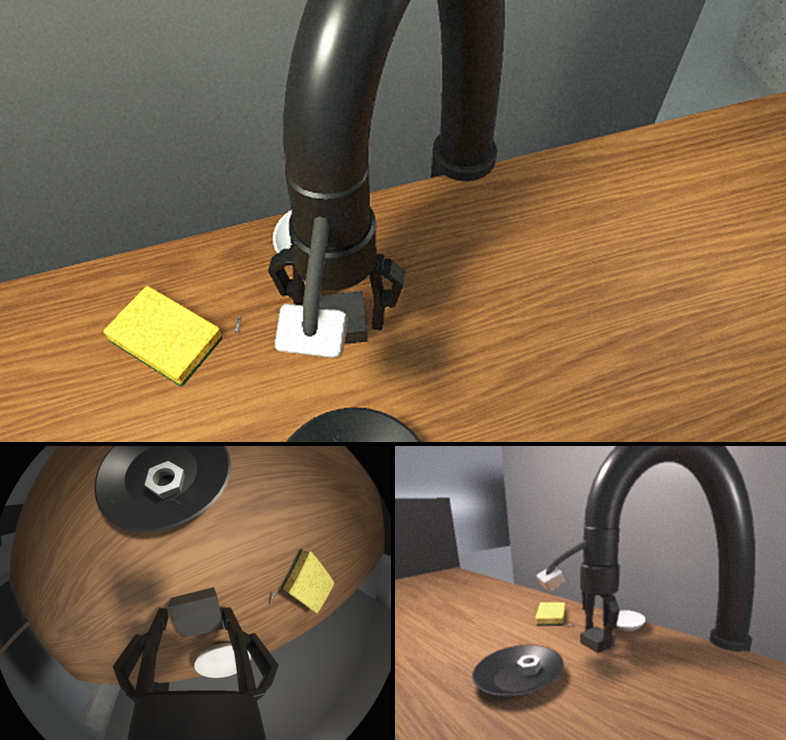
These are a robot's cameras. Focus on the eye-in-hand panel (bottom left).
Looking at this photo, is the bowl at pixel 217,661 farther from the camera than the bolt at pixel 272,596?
Yes.
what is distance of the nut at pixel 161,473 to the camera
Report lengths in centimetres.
Along the camera's viewing axis, the nut at pixel 161,473 is 10 cm out.
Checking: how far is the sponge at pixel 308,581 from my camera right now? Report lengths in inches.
The camera is separated from the sponge at pixel 308,581 by 6 in.
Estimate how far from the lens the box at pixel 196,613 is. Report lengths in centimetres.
Relative to the camera, the box at pixel 196,613 sits at a depth of 16 cm.
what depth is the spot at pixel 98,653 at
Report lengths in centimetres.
The range from the camera to the spot at pixel 98,653 is 25 cm.
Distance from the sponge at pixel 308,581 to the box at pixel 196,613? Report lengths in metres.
Taking depth into account, the box at pixel 196,613 and the sponge at pixel 308,581 are 0.18 m apart.
